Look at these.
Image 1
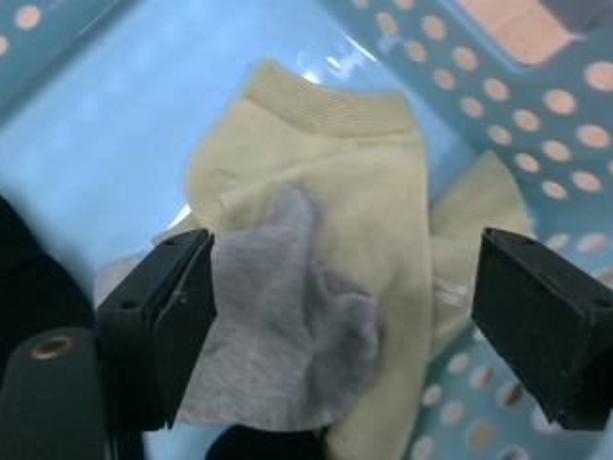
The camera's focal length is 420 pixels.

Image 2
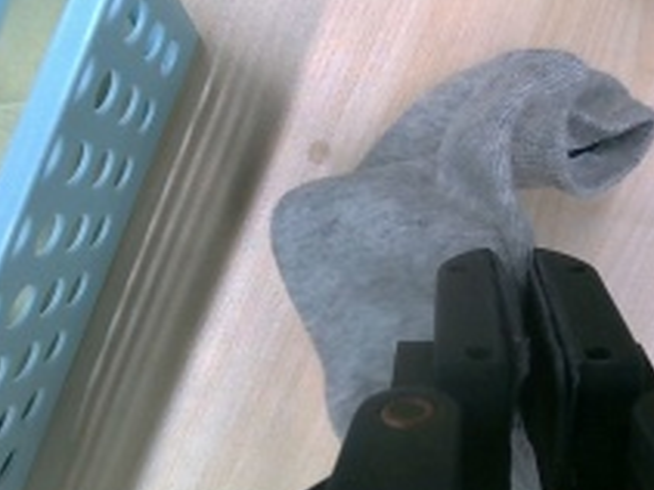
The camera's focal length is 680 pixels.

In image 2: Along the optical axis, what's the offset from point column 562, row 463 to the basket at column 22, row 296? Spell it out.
Seven centimetres.
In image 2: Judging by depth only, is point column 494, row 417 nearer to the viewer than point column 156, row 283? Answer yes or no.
Yes.
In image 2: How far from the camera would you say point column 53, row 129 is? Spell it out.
Eleven centimetres.
